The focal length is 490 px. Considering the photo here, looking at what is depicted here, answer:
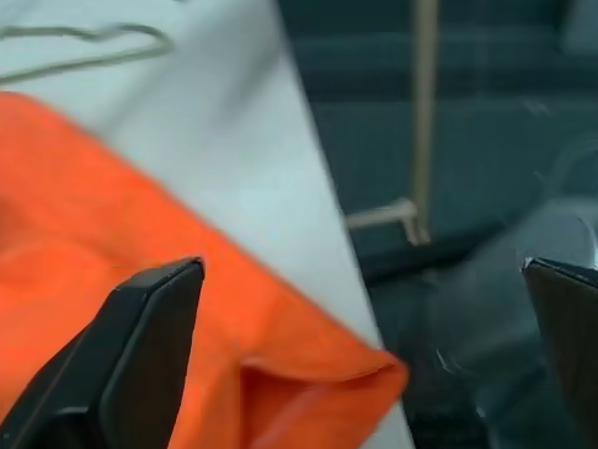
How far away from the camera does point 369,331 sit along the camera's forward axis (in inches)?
6.25

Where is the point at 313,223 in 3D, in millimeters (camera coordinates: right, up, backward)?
(6, 0, -195)

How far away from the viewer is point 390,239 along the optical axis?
0.996 metres

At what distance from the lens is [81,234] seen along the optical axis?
209 millimetres

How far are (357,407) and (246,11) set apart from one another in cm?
27.3

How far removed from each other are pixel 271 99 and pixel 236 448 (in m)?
0.178

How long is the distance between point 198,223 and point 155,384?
5.20 inches

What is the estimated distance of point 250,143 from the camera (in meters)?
0.237

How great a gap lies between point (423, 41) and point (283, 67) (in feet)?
1.558

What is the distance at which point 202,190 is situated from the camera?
22.0 centimetres

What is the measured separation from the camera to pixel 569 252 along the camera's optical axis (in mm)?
304

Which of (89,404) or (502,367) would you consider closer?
(89,404)

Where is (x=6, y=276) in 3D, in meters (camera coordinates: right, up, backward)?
(-0.115, -0.021, -0.193)

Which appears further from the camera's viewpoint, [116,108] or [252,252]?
[116,108]

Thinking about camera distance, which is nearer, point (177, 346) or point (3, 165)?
point (177, 346)

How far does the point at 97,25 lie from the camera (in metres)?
0.360

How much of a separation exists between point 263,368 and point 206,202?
0.089 m

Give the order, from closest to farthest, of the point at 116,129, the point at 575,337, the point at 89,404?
1. the point at 89,404
2. the point at 575,337
3. the point at 116,129

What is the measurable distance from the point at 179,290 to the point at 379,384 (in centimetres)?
8.1

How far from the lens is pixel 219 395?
146 mm

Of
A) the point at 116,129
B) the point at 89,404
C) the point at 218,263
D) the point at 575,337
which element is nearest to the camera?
the point at 89,404

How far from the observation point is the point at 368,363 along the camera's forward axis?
0.149 metres

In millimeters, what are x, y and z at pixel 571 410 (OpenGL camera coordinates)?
(51, -35, -86)
